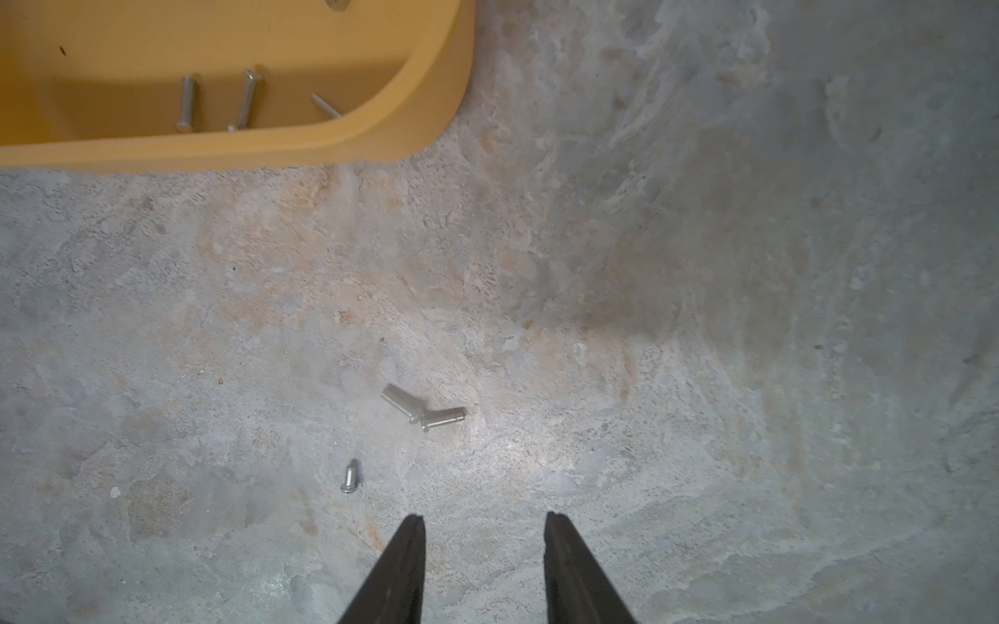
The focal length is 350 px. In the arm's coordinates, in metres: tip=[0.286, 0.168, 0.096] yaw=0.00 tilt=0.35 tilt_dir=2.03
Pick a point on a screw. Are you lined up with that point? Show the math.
Screw: at (445, 417)
Going straight down, the gripper lands at: (513, 409)
Gap right in the image ≈ -0.035 m
Gap up in the image ≈ -0.004 m
Image right, in the arm's axes = (cos(yaw), sin(yaw)) = (cos(0.00), sin(0.00)) = (1.000, 0.000)
Image up, in the arm's axes = (-sin(yaw), cos(yaw)) = (0.000, 1.000)
Move = gap right × image right + gap up × image up = -0.035 × (1.000, 0.000) + (-0.004) × (0.000, 1.000) = (-0.035, -0.004) m
Goal = tip + move = (0.286, 0.168) + (-0.035, -0.004) = (0.251, 0.164) m
Distance to move = √((-0.035)² + (-0.004)²) = 0.035 m
Lined up (within 0.02 m)? 0.035 ≥ 0.02, so no
